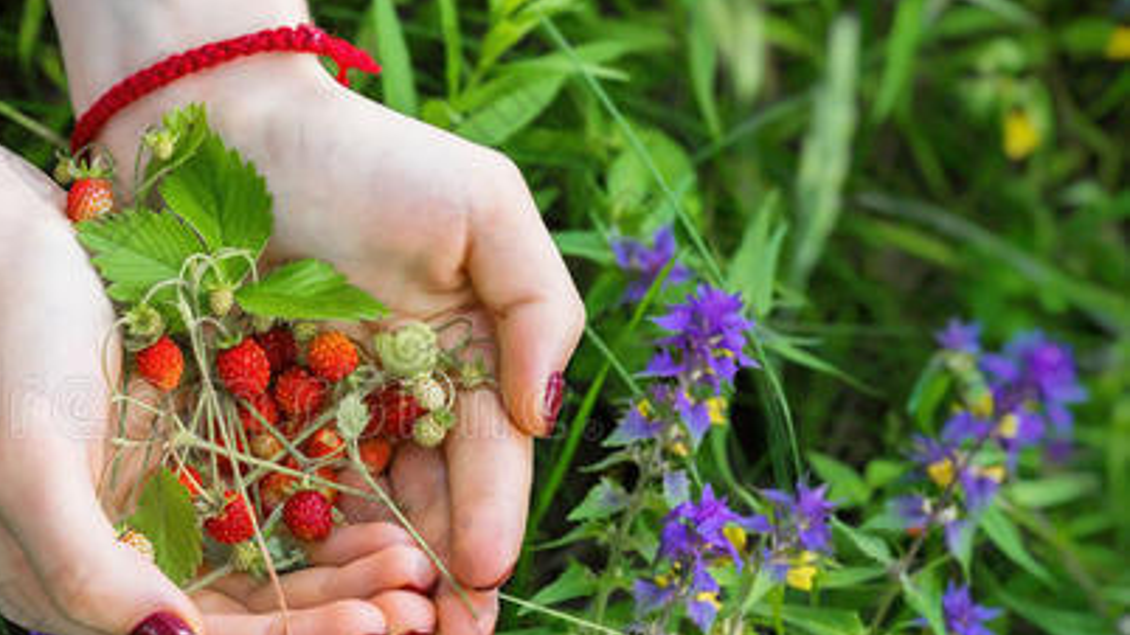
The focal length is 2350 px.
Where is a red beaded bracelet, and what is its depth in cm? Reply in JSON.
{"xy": [212, 60], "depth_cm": 58.4}
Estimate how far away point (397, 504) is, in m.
0.562
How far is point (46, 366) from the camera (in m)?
0.515
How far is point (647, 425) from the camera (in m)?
0.526
